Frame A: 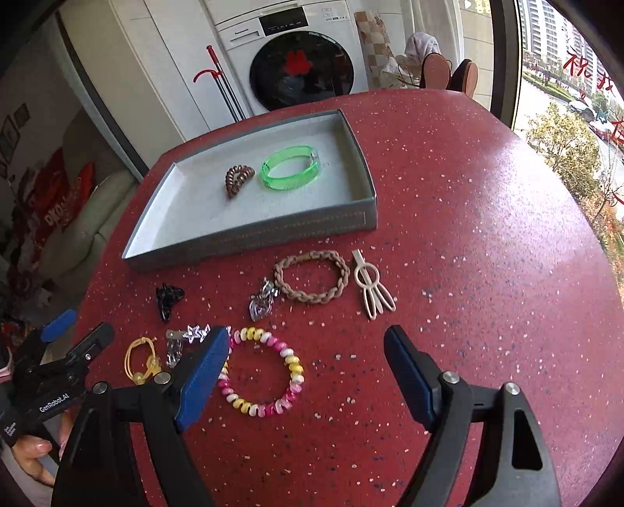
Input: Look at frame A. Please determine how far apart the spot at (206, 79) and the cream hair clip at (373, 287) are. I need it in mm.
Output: 1286 millimetres
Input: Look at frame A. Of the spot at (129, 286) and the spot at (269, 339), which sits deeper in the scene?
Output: the spot at (129, 286)
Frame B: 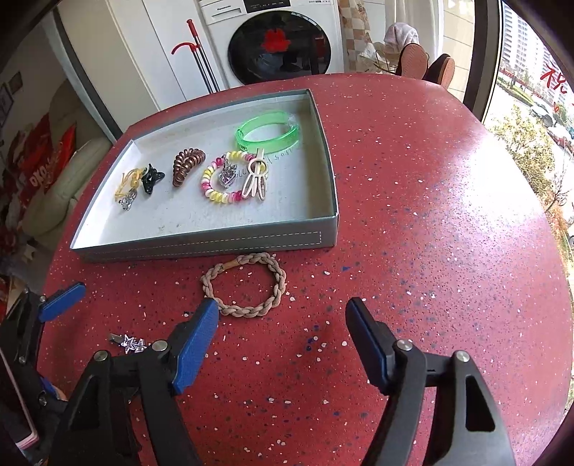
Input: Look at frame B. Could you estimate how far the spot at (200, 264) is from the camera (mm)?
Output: 172 millimetres
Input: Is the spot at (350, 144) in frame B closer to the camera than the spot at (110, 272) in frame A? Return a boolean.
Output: true
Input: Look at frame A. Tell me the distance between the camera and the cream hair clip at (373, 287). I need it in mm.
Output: 172 millimetres
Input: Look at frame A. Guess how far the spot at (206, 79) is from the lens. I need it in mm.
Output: 851 millimetres
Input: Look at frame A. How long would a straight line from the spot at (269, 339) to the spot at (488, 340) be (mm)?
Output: 162 millimetres
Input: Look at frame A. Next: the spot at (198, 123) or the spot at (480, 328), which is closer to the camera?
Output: the spot at (480, 328)
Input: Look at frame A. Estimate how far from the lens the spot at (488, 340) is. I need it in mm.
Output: 129 millimetres
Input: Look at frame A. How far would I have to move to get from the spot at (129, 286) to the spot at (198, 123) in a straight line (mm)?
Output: 1092 millimetres
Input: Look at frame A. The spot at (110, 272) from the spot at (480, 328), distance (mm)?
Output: 471 millimetres
